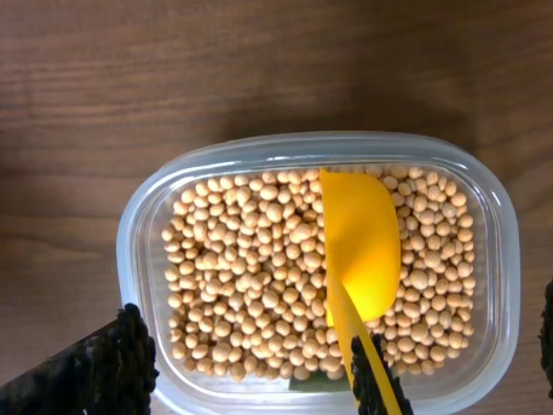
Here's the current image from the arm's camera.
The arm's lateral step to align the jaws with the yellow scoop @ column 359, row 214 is 0.010 m to the right.
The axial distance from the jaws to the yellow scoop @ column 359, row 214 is 0.061 m.
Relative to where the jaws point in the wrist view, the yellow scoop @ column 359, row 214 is 0.002 m up.
